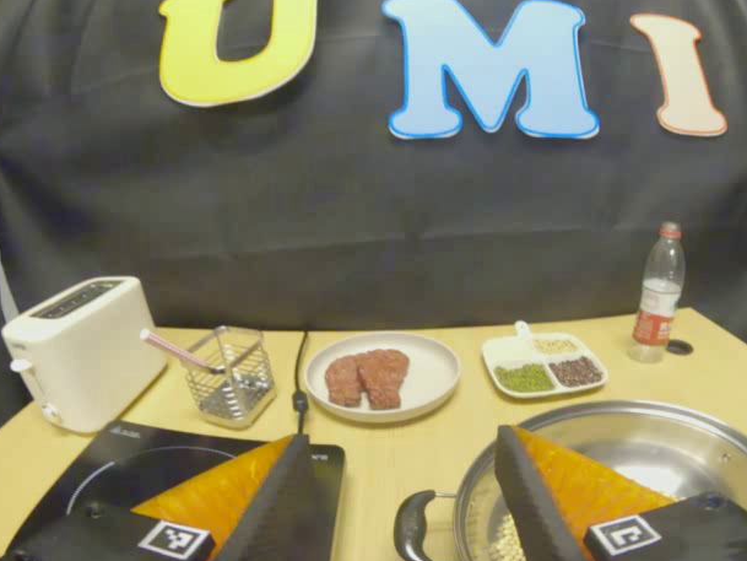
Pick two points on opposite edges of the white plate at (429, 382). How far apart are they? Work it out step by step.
Physical size ≈ 21.7 cm
Edges: (304, 377), (459, 377)
Size in pixels = 459 − 304 = 155 px
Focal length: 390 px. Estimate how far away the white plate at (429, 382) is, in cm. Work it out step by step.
Distance from the camera = focal length × physical size / size in pixels = 390 × 21.7 / 155 = 54.6 cm
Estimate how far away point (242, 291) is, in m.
0.681
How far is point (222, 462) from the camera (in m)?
0.312
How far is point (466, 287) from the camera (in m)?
0.661
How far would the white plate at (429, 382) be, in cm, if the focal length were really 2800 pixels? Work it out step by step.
Distance from the camera = focal length × physical size / size in pixels = 2800 × 21.7 / 155 = 392.0 cm
